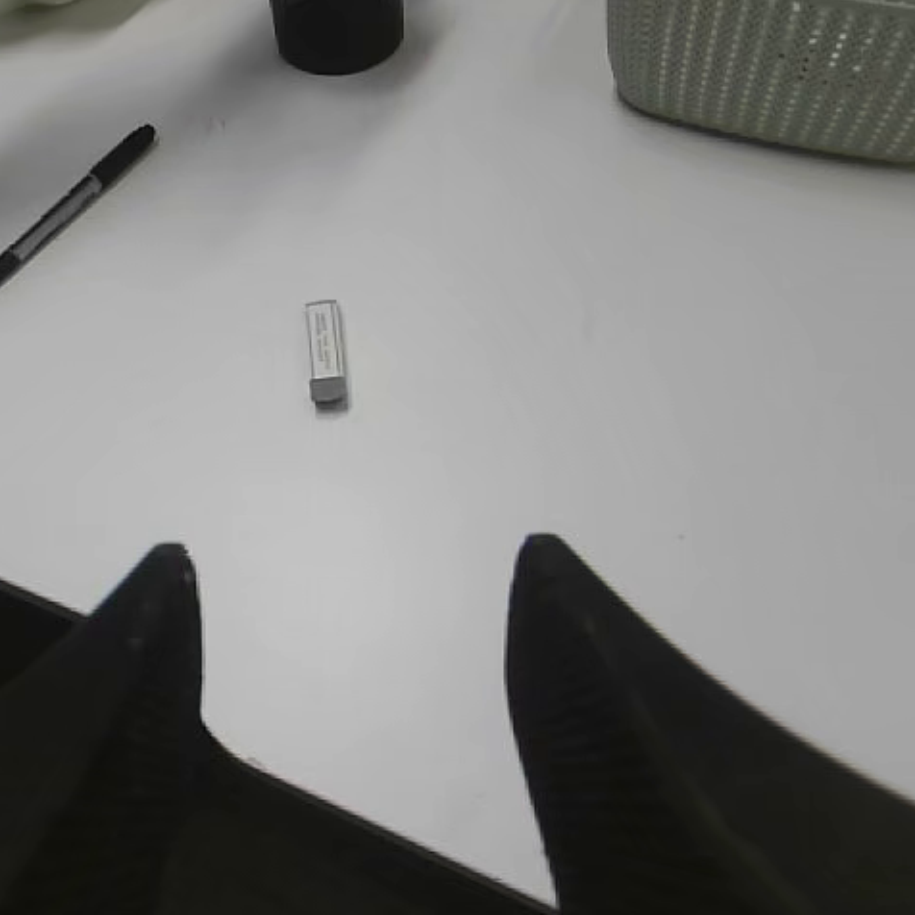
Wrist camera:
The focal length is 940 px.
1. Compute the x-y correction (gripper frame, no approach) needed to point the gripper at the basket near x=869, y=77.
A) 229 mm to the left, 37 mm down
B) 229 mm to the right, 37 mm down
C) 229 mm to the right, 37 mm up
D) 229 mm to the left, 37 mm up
C) 229 mm to the right, 37 mm up
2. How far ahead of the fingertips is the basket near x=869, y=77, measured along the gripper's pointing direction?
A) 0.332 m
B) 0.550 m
A) 0.332 m
